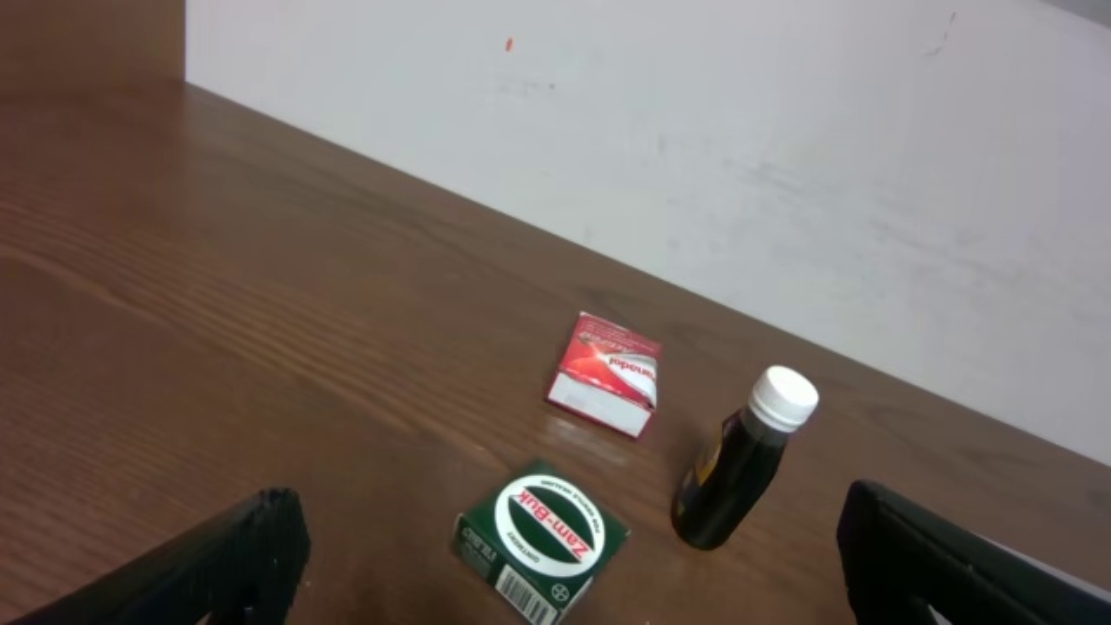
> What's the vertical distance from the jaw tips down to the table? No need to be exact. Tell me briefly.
The fingertips are 7 inches off the table.
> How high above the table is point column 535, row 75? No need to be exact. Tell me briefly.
Point column 535, row 75 is 6 inches above the table.
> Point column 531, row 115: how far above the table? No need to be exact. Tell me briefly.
Measured up from the table, point column 531, row 115 is at 4 inches.
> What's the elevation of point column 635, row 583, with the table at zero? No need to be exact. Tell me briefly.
Relative to the table, the height of point column 635, row 583 is 0 inches.
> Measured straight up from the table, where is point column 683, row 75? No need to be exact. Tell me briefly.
Point column 683, row 75 is 8 inches above the table.
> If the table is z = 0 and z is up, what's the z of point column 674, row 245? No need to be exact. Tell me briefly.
Relative to the table, the height of point column 674, row 245 is 2 inches.
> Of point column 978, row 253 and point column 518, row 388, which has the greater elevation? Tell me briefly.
Of point column 978, row 253 and point column 518, row 388, point column 978, row 253 is higher.
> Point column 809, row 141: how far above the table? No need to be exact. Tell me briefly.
Point column 809, row 141 is 7 inches above the table.
